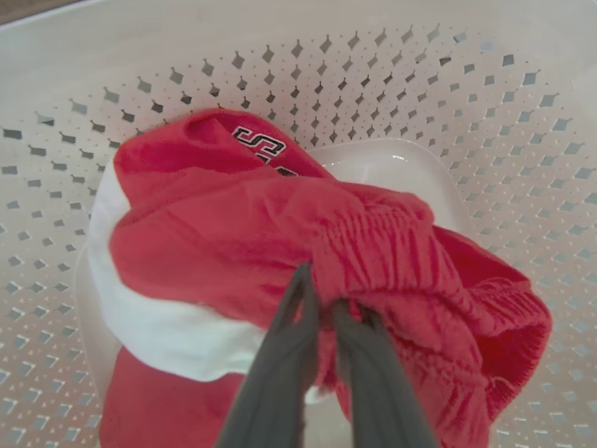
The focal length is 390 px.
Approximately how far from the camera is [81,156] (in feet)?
0.559

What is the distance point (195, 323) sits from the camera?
0.124m

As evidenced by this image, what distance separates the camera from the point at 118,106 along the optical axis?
15.2cm

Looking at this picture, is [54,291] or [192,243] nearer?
[192,243]

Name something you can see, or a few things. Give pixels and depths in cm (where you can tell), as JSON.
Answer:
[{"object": "clothes", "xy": [245, 237]}, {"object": "basket", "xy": [387, 14], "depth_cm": 14.3}]

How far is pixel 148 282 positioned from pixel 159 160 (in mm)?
53

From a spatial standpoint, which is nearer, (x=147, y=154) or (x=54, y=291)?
(x=147, y=154)

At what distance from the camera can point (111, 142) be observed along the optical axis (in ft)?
0.553

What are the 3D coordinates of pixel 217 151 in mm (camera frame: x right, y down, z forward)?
(-32, -28, 156)

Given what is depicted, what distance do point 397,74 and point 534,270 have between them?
0.113 m

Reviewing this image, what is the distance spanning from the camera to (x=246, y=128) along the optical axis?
0.559ft

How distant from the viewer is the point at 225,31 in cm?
13.6

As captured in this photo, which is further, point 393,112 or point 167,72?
point 393,112

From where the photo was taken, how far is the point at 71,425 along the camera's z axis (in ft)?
0.680

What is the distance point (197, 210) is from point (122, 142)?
7.1 cm

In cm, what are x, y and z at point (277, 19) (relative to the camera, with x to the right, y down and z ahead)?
(-0.7, -7.4, 13.7)

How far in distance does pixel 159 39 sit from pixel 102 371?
177mm

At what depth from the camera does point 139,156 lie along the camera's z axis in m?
0.157
